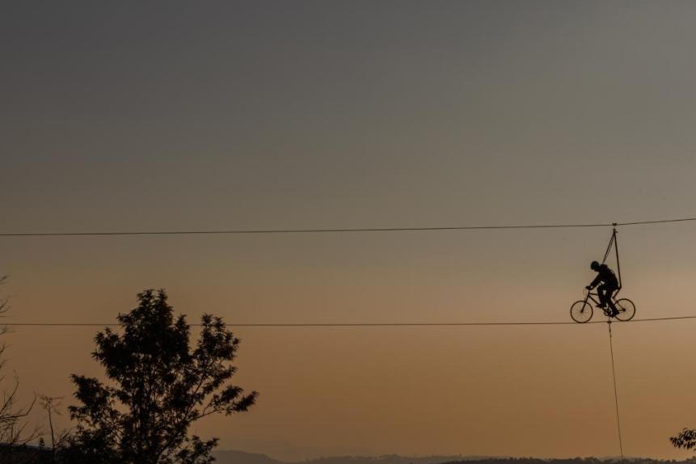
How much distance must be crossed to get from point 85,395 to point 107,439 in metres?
2.20

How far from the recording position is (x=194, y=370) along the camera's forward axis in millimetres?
38840

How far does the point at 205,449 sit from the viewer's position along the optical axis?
38.3 metres

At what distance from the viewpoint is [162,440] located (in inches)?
1467

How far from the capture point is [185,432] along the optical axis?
38.2 metres

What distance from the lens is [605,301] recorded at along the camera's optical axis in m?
27.9

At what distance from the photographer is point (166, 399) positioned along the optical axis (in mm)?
38231

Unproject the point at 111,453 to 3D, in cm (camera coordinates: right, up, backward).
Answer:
(-944, -891, -3584)

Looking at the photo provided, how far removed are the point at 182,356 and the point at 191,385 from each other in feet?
4.50

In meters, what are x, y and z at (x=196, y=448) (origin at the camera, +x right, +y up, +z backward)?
(-6.49, -9.28, -38.05)

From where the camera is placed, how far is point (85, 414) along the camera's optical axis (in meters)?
37.4

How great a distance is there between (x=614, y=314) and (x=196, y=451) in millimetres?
19315

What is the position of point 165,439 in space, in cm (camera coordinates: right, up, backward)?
(-765, -873, -3740)

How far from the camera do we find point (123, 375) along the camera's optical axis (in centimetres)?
3821

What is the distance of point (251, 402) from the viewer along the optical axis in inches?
1544
